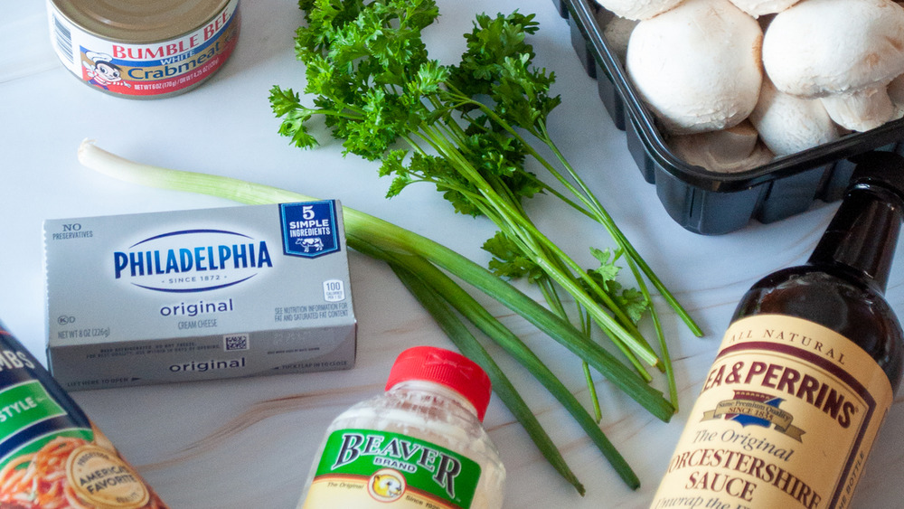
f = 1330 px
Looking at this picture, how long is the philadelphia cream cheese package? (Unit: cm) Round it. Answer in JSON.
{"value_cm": 12}
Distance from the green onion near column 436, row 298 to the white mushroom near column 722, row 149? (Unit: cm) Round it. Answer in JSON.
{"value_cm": 13}
